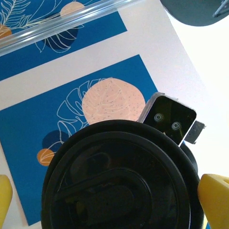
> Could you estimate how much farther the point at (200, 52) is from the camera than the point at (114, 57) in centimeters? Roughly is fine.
92cm
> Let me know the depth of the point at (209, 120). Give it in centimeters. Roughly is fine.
72cm
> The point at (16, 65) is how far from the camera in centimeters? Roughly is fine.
71cm
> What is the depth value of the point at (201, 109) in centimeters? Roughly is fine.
73cm
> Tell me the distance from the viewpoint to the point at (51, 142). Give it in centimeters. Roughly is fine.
66cm
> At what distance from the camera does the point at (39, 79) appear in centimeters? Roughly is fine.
71cm
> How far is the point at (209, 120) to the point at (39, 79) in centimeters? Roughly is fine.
66cm
